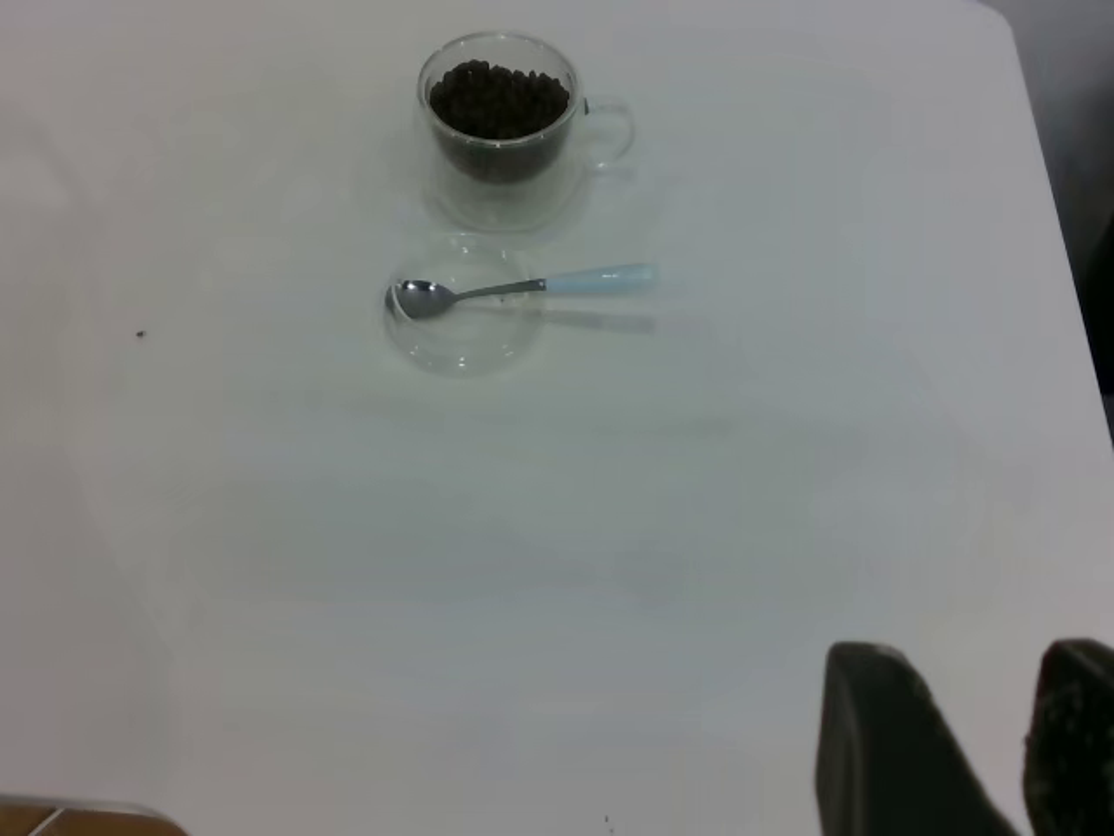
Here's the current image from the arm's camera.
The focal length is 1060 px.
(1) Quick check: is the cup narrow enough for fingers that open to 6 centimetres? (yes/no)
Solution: No.
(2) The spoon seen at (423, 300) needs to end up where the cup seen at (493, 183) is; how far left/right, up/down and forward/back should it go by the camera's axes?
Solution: 3.8 centimetres to the right, then 6.5 centimetres up, then 0.6 centimetres forward.
